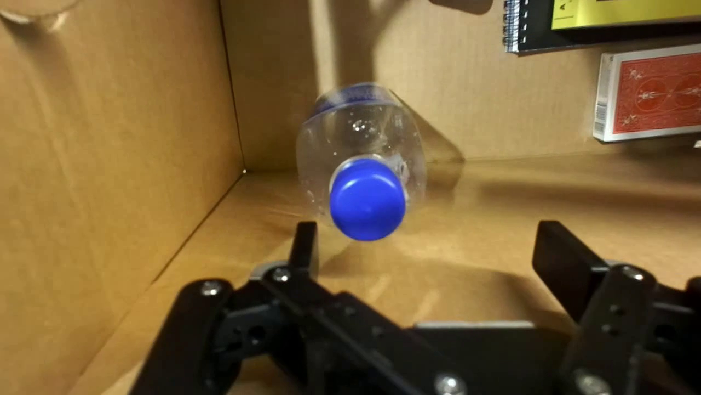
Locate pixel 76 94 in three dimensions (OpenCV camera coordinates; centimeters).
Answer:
(-9.1, -3.4, 13.2)

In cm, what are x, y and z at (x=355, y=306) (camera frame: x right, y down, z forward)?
(0.1, 2.5, 9.4)

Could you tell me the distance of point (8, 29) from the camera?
0.351 feet

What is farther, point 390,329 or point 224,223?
point 224,223

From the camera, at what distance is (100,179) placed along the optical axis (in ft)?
0.465

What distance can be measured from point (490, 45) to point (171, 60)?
8.86 inches

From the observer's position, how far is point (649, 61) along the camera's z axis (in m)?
0.294

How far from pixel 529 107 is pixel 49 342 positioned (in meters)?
0.328

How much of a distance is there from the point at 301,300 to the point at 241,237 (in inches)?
4.77

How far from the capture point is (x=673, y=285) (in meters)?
0.154

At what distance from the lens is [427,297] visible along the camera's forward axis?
0.518 feet

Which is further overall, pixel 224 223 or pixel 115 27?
pixel 224 223

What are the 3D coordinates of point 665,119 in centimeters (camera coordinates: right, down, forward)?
(24.1, -6.1, 31.0)

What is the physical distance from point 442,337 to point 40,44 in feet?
0.454

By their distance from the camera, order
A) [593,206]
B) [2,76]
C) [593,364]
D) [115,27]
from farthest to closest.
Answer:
1. [593,206]
2. [115,27]
3. [2,76]
4. [593,364]

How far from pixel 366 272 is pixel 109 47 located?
13.6 centimetres

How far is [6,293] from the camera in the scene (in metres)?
0.099

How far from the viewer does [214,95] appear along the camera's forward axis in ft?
0.894

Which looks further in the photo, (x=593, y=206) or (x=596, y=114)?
(x=596, y=114)

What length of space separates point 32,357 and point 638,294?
0.519 ft

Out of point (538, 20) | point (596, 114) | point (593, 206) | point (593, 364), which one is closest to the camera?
point (593, 364)

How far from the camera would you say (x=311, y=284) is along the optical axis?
4.37 inches

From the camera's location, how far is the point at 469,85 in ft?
1.034
